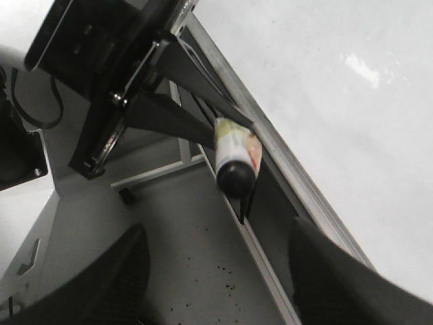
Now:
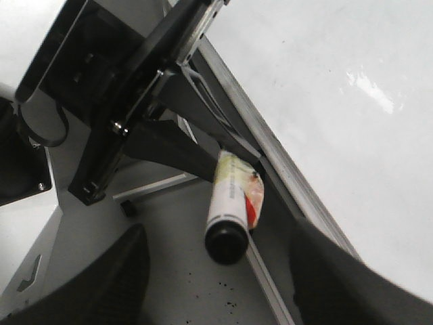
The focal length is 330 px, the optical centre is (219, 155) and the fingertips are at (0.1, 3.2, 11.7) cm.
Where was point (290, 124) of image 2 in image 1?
[281, 103]
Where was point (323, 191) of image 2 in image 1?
[313, 169]
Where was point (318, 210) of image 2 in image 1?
[308, 188]
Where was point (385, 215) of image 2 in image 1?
[374, 192]
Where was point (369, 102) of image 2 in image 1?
[357, 79]
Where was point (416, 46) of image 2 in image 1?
[402, 22]
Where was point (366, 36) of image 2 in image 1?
[353, 14]
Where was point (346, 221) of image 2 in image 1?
[336, 198]
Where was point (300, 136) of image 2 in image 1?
[290, 114]
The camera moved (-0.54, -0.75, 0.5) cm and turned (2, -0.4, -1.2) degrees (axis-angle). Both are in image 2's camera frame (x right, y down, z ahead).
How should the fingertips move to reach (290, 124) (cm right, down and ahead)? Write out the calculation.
In image 1: (281, 103)
Lens distortion: small
Corrected for the turn = (281, 103) rotated by (-2, 0.4, 1.2) degrees = (284, 116)
Disparity in y = 116 − 124 = -8 px, too small to triangulate
Estimated depth ≈ 33.3 cm
Right of the camera = (x − centre x) × depth / focal length = (290 − 219) × 33.3 / 330 = 7.2 cm
Down from the camera = (y − centre y) × depth / focal length = (124 − 155) × 33.3 / 330 = -3.1 cm
From the fingertips = (right, down, depth) − fingertips = (7.2, -3.1, 33.3) − (0.1, 3.2, 11.7) = (7.1, -6.3, 21.6) cm
Is that point where the fingertips would close? no
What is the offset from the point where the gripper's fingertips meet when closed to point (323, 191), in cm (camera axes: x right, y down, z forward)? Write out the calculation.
In image 1: (313, 169)
Lens distortion: small
Corrected for the turn = (313, 169) rotated by (-2, 0.4, 1.2) degrees = (315, 183)
Disparity in x = 315 − 323 = -8 px, too small to triangulate
Estimated depth ≈ 29.4 cm
Right of the camera = (x − centre x) × depth / focal length = (323 − 219) × 29.4 / 330 = 9.3 cm
Down from the camera = (y − centre y) × depth / focal length = (191 − 155) × 29.4 / 330 = 3.2 cm
From the fingertips = (right, down, depth) − fingertips = (9.3, 3.2, 29.4) − (0.1, 3.2, 11.7) = (9.2, 0.0, 17.7) cm
Is that point where the fingertips would close? no
